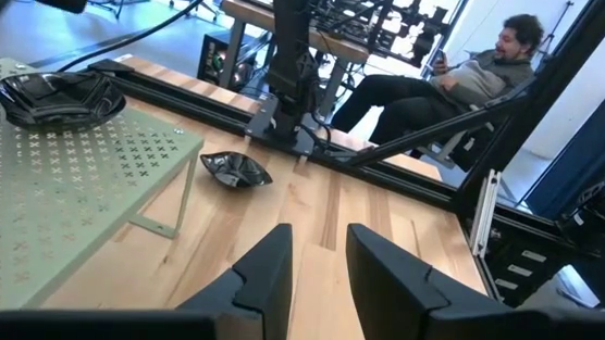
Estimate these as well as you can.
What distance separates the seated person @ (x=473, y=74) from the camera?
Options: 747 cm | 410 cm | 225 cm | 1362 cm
225 cm

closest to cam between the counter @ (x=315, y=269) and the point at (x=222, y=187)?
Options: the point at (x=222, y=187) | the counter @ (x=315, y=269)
the counter @ (x=315, y=269)

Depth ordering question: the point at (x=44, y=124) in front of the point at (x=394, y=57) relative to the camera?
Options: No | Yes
Yes

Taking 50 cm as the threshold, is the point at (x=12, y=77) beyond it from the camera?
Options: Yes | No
No

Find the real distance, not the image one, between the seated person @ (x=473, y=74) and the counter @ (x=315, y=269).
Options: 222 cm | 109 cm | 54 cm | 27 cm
222 cm

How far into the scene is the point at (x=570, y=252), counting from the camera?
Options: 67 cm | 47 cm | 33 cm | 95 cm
67 cm

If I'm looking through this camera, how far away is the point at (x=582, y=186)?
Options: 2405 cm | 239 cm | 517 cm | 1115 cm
239 cm

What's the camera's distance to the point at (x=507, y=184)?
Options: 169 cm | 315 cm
315 cm

